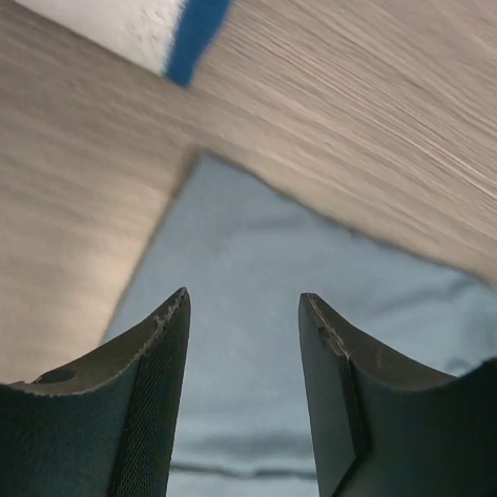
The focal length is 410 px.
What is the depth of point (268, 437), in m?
0.30
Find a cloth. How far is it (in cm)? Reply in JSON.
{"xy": [247, 249], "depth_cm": 23.0}
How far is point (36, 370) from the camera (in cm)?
22.1
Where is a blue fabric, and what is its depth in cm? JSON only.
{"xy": [205, 11], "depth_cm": 15.3}
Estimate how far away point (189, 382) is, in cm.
25.5
